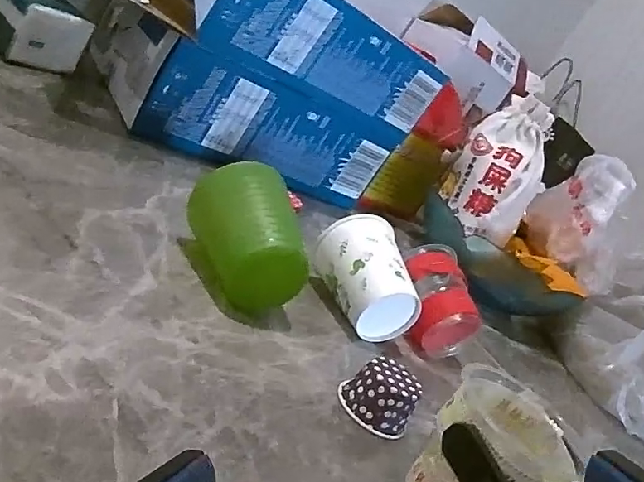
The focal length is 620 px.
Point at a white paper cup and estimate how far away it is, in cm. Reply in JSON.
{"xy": [359, 262], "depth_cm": 45.3}
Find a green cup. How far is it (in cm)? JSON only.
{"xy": [239, 213], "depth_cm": 37.5}
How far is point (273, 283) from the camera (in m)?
0.382
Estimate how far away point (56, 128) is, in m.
0.429
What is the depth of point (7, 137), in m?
0.368
